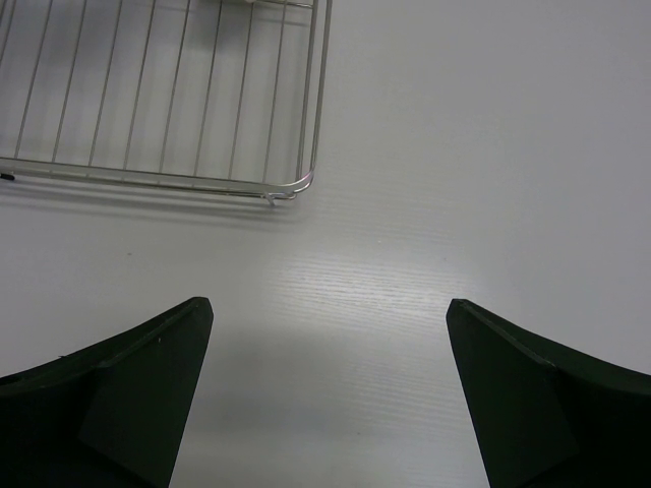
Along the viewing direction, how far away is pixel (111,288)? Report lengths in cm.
34.2

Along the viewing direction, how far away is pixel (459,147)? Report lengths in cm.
39.1

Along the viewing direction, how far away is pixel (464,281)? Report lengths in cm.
36.9

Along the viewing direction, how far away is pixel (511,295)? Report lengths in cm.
37.0

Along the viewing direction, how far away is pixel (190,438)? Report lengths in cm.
32.7

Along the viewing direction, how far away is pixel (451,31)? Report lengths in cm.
41.4

